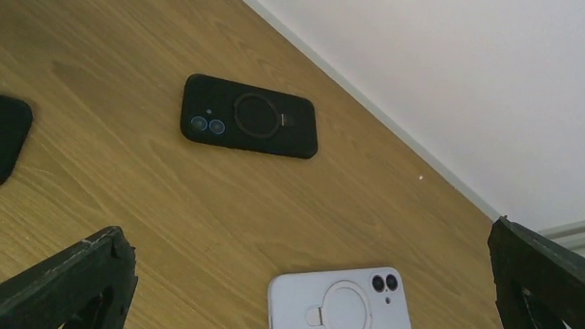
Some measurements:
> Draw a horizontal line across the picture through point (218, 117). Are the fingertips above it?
No.
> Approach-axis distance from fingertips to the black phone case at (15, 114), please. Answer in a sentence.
The forward offset of the black phone case at (15, 114) from the gripper's fingertips along the gripper's pointing direction is 0.195 m.
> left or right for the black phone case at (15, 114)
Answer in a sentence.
From the hand's current position, the black phone case at (15, 114) is to the left.
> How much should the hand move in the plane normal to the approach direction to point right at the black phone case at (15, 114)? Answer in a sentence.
In the gripper frame, pointing the fingers straight at the black phone case at (15, 114) calls for a shift of 0.234 m left and 0.058 m down.
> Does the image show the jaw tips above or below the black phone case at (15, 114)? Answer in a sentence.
The jaw tips appear below the black phone case at (15, 114) in the image.
